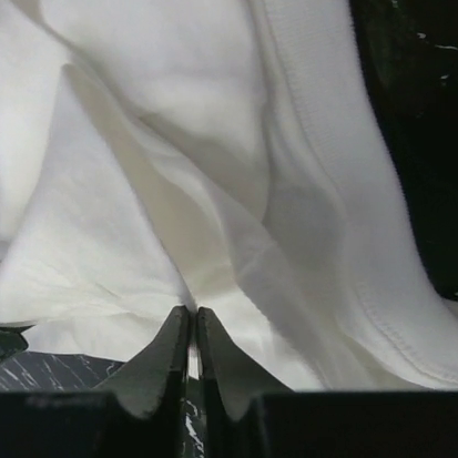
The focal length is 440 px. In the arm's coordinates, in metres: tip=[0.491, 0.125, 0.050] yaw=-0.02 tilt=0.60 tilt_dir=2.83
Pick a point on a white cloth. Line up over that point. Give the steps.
White cloth: at (105, 158)
Where the gripper would land: (226, 277)
Error right in the picture ≈ -0.045 m
Error up in the picture ≈ 0.040 m
Picture right, in the arm's axes = (cos(yaw), sin(yaw)) = (cos(-0.02), sin(-0.02)) = (1.000, -0.020)
Picture up, in the arm's axes = (-sin(yaw), cos(yaw)) = (0.020, 1.000)
Move = error right × picture right + error up × picture up = -0.045 × (1.000, -0.020) + 0.040 × (0.020, 1.000) = (-0.044, 0.041) m
New position = tip + move = (0.491, 0.125) + (-0.044, 0.041) = (0.447, 0.166) m
Distance to move = √((-0.044)² + 0.041²) = 0.060 m
Lined up to begin with (within 0.02 m)? 0.060 ≥ 0.02, so no
